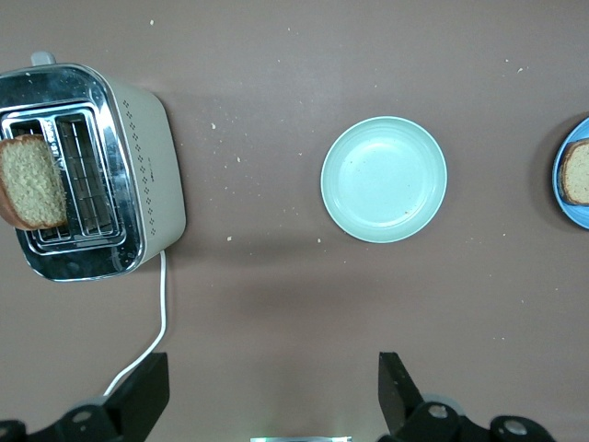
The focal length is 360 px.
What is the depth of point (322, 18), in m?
0.53
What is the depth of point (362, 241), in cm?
60.0
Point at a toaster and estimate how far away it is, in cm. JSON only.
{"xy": [103, 126], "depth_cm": 39.3}
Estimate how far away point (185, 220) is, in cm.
58.8
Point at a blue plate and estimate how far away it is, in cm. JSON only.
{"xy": [383, 174], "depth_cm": 57.2}
